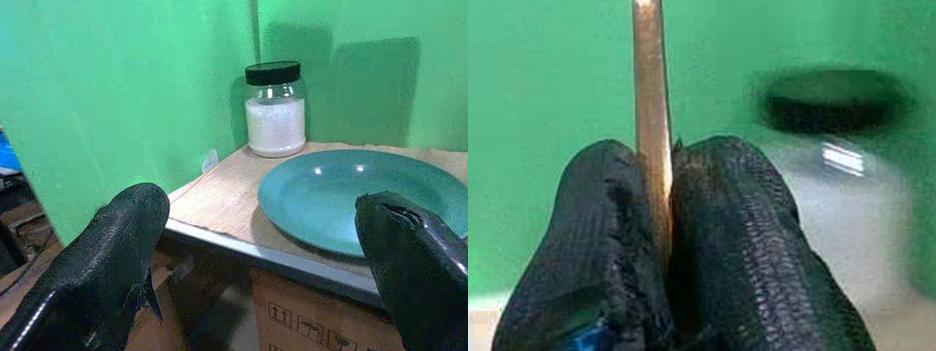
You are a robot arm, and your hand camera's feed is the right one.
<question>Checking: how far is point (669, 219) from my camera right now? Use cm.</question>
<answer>8.8 centimetres</answer>
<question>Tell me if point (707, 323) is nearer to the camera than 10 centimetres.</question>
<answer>yes</answer>
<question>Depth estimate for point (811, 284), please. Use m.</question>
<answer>0.068 metres</answer>
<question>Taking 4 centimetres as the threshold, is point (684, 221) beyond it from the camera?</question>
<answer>yes</answer>
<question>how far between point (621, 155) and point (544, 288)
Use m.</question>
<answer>0.027 metres</answer>
